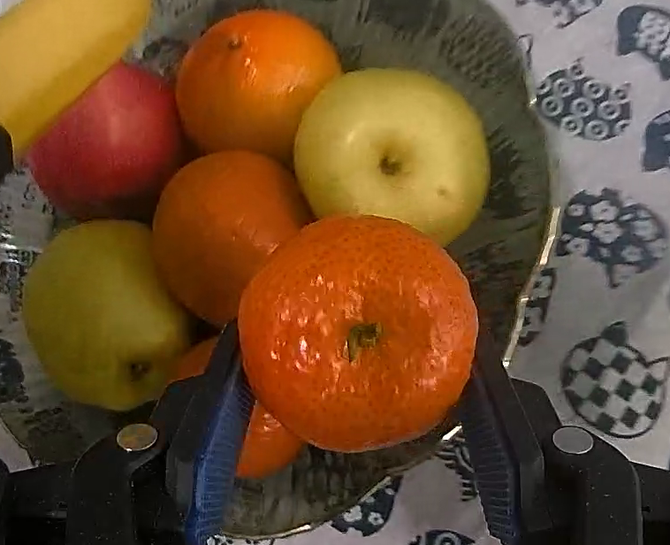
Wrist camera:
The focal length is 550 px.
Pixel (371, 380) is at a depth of 0.090m.
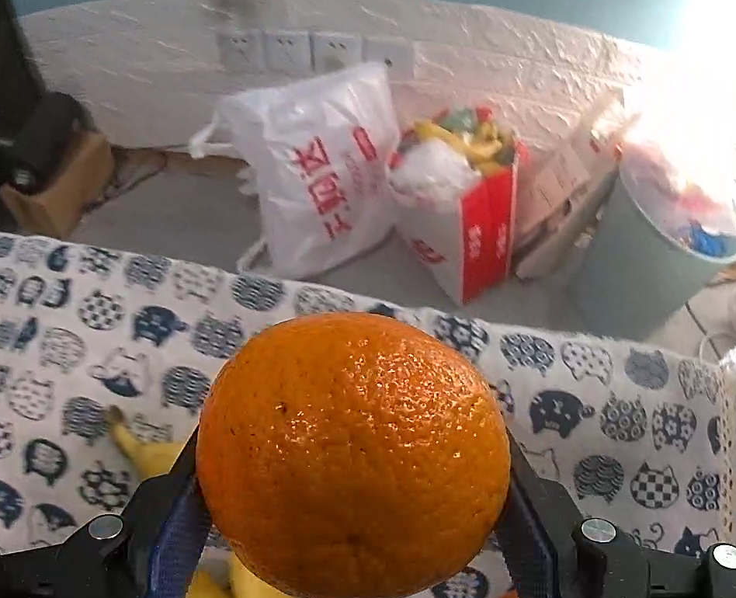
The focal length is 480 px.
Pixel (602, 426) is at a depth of 0.304m.
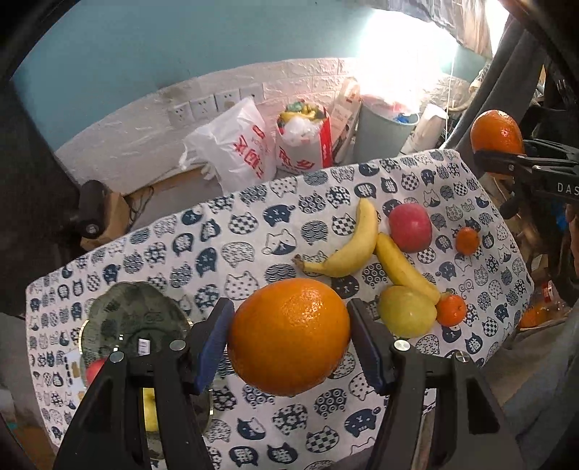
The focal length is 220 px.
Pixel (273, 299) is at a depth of 0.097m.
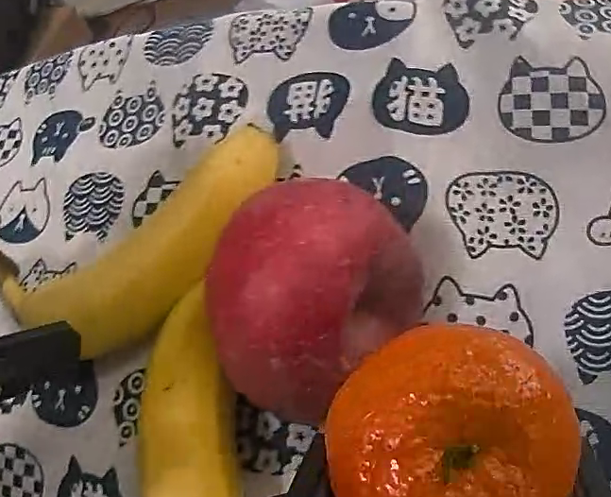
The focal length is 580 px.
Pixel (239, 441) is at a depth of 0.209m.
